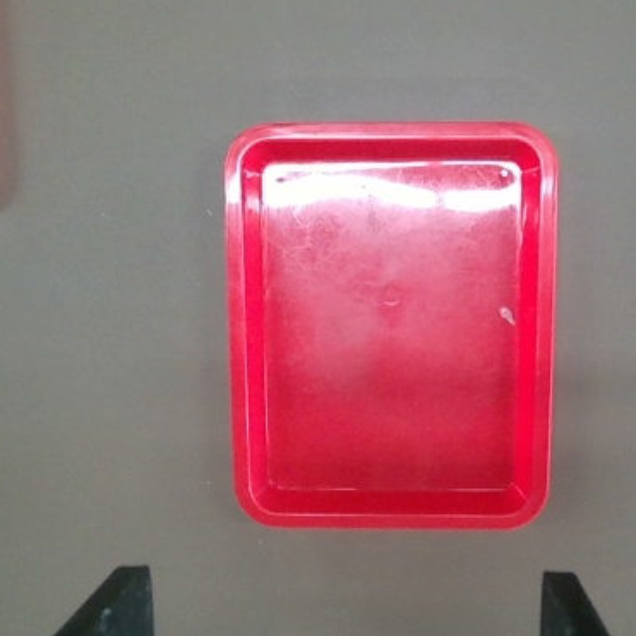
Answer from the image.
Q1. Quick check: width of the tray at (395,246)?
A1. About 26.3 centimeters, judging by the image.

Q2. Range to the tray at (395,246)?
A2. The depth is 56.1 centimeters.

